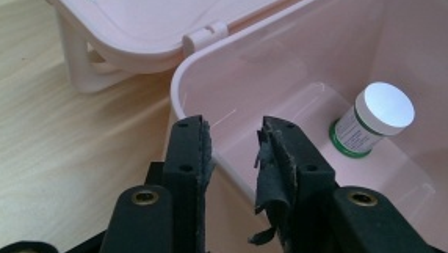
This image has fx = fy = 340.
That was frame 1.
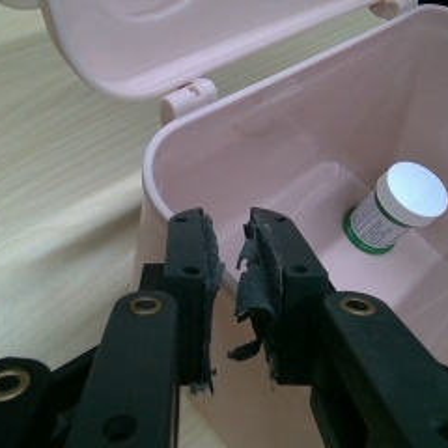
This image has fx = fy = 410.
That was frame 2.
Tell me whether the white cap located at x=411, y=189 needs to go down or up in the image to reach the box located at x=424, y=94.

Up

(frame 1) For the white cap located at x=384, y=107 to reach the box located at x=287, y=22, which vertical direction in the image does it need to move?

Up

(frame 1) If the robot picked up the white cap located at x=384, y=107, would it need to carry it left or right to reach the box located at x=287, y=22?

Left

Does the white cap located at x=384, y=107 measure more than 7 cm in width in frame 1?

No

